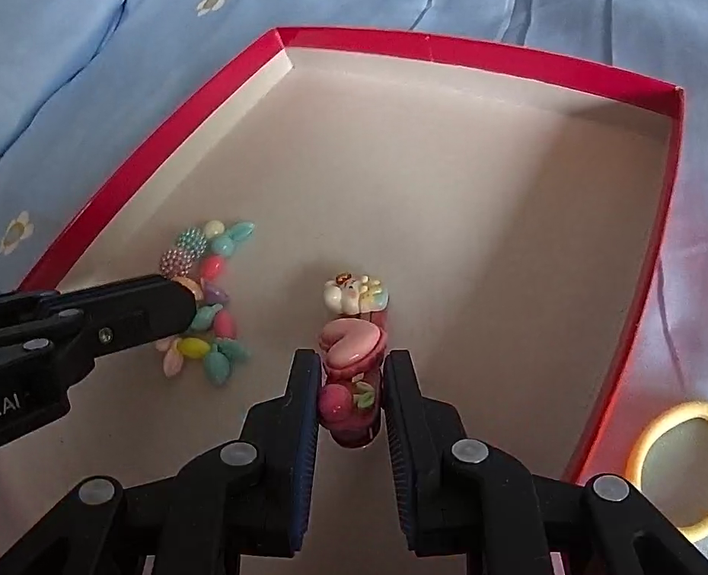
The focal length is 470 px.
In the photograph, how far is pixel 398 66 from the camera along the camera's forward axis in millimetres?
204

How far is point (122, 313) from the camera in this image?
0.437 feet

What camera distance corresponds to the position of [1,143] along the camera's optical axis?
0.44m

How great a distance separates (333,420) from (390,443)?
0.02 m

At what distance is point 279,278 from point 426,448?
9.9 centimetres

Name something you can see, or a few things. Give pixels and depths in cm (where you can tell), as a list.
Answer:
- yellow hair tie [690,471]
- bracelet [208,307]
- pink clip [351,368]: 12.4 cm

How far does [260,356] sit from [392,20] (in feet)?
0.85

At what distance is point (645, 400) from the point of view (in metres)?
0.11

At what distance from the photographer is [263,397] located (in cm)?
14.5

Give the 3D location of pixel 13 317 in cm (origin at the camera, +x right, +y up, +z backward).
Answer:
(-12.1, -1.4, -13.5)

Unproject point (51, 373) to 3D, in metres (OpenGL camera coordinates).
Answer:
(-0.070, -0.022, -0.092)

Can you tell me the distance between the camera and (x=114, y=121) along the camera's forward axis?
13.57 inches

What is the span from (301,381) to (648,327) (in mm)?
102

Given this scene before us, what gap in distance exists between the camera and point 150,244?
0.20 metres

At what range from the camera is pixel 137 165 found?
19.9cm

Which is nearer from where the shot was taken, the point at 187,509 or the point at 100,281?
the point at 187,509

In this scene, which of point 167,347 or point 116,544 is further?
point 167,347

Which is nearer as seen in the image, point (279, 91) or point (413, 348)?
point (413, 348)
